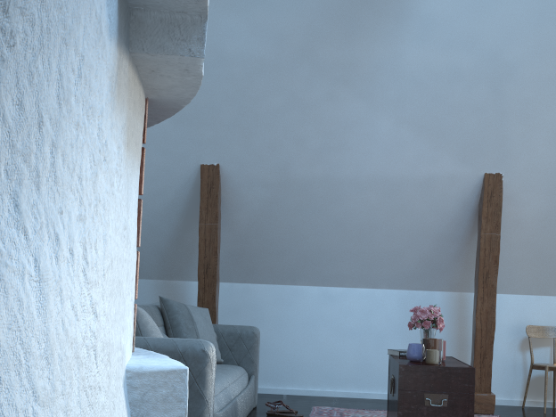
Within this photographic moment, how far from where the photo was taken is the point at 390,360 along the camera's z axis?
16.7 ft

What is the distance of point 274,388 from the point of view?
6.82 meters

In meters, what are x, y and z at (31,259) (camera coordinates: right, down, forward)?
(-0.40, 0.08, 1.28)

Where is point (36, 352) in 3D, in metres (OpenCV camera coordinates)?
(-0.37, 0.22, 1.22)

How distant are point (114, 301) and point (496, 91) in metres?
4.61

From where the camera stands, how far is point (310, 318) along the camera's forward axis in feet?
22.5

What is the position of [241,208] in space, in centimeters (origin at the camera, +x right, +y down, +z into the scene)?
(-30, 1, 650)

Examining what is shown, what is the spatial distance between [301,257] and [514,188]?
184cm

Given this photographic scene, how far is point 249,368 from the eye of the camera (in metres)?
5.84

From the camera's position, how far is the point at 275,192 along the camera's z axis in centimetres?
638

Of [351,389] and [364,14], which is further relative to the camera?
[351,389]

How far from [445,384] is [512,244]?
8.00 feet

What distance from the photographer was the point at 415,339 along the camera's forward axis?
6775 mm

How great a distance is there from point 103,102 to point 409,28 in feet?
13.9

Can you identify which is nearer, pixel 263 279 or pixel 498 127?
pixel 498 127

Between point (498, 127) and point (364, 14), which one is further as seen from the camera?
point (498, 127)

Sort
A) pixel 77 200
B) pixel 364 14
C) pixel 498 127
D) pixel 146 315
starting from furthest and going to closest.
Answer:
pixel 498 127 > pixel 364 14 > pixel 146 315 > pixel 77 200

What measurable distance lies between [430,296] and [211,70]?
2707 mm

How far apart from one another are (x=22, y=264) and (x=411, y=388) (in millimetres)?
3439

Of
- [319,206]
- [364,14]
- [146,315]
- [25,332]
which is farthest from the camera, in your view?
[319,206]

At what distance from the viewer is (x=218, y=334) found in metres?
5.89

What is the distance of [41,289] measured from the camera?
1.28 m

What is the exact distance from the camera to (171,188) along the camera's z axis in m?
6.45
